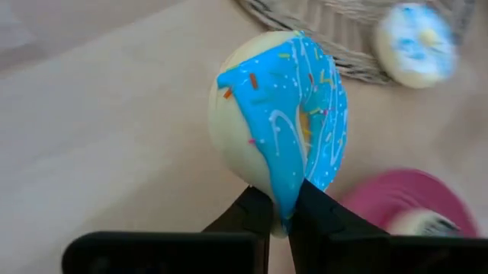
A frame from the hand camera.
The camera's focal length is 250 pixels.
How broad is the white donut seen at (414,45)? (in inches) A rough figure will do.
Around 3 inches across.
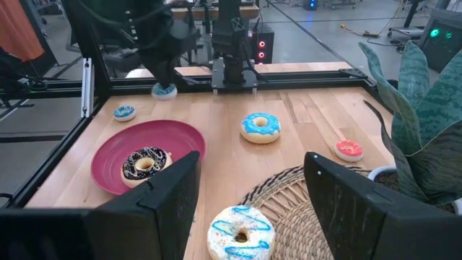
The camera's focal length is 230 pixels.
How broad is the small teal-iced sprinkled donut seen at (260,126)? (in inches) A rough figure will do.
Around 3 inches across.
